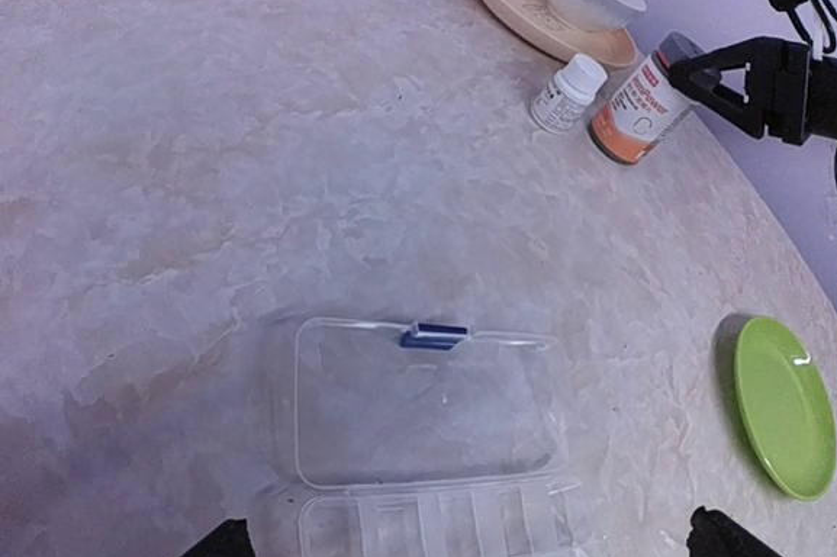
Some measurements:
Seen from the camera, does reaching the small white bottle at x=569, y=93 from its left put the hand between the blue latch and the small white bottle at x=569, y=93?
yes
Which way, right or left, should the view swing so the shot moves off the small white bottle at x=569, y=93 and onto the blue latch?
left
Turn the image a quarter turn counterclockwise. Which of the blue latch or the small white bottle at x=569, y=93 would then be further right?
the blue latch
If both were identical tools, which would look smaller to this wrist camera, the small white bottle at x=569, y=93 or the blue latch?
the small white bottle
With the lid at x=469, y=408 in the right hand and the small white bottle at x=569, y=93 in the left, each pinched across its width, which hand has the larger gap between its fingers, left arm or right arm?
right arm
